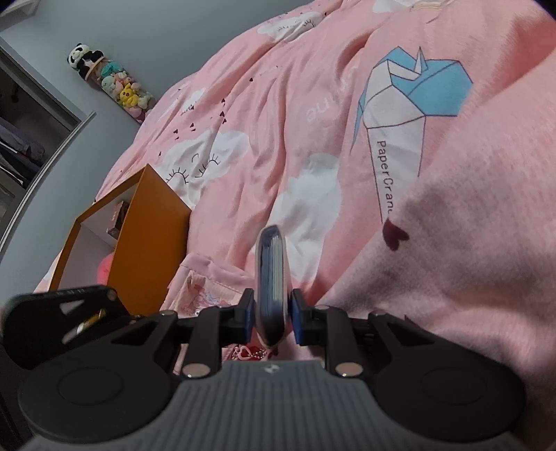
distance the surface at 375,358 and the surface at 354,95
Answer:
A straight line from the surface at 375,358 to the surface at 354,95 would be 20.0 cm long.
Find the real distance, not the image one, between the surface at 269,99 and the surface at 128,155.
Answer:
The vector from the surface at 269,99 to the surface at 128,155 has a length of 65.8 cm.
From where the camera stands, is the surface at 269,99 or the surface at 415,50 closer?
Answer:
When the surface at 269,99 and the surface at 415,50 are compared by distance to the camera, the closer is the surface at 415,50.
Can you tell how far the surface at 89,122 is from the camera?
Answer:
From the lens, the surface at 89,122 is about 159.6 cm away.
